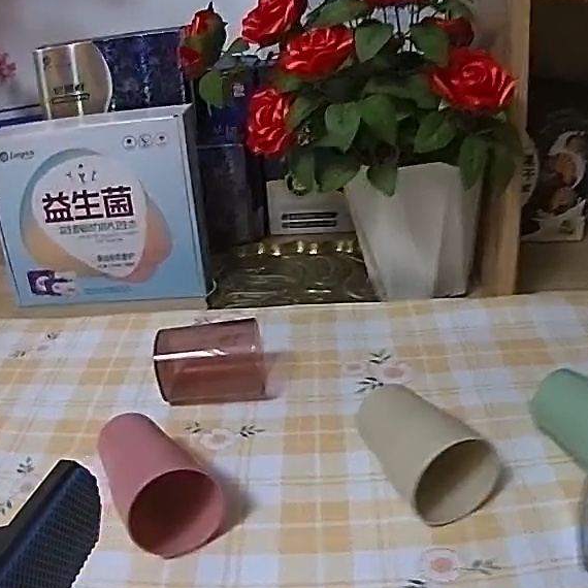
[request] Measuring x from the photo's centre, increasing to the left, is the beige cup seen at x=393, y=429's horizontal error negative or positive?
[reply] negative
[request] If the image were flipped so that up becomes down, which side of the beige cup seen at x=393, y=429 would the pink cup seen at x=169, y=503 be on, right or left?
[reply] left
